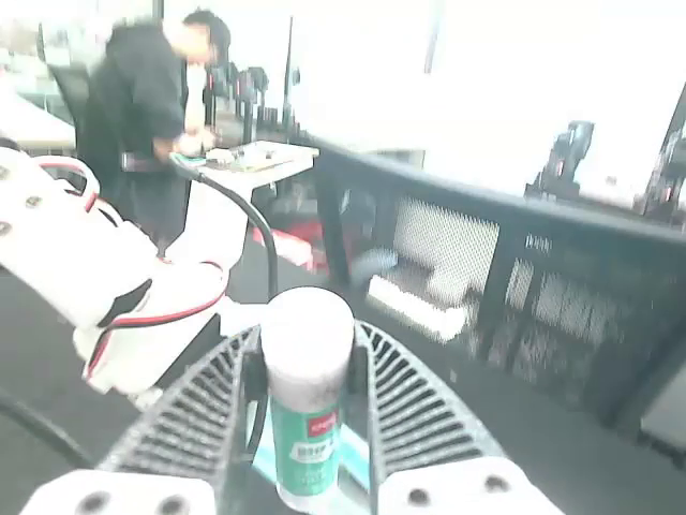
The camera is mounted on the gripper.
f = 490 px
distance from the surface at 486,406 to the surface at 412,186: 23 centimeters
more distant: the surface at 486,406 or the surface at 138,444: The surface at 486,406
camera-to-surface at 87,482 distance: 7 centimeters
